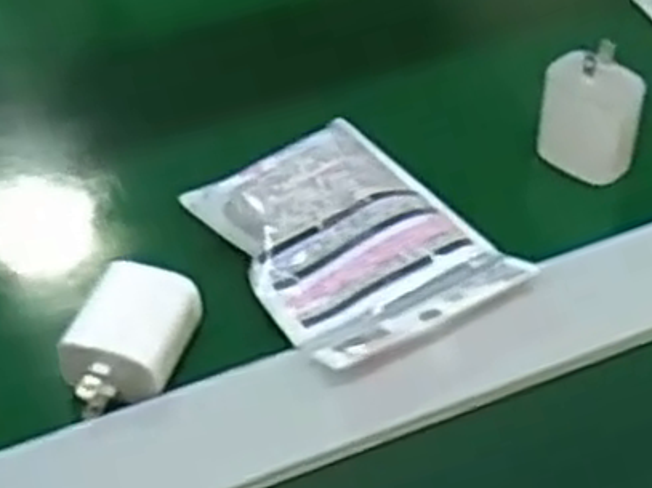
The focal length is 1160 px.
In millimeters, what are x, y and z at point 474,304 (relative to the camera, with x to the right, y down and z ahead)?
(59, 24, 458)

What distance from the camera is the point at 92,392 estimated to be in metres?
0.438

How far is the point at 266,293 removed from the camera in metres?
0.475

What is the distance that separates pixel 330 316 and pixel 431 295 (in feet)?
0.137

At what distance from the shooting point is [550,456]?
2.315ft

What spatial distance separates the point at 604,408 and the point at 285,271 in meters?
0.302

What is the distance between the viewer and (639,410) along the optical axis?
0.693 metres

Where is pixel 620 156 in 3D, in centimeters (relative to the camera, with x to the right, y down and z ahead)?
(13.4, -4.0, 52.4)

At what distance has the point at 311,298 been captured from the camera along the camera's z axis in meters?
0.474

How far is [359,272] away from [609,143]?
0.435 feet

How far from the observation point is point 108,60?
75.3 cm

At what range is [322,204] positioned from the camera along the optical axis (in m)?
0.494

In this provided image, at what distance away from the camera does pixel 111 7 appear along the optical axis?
2.437ft

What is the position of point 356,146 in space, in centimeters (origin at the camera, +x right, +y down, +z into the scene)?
(1.4, -4.5, 53.1)

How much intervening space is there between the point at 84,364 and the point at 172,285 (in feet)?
0.160

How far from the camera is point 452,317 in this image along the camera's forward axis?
0.453 metres
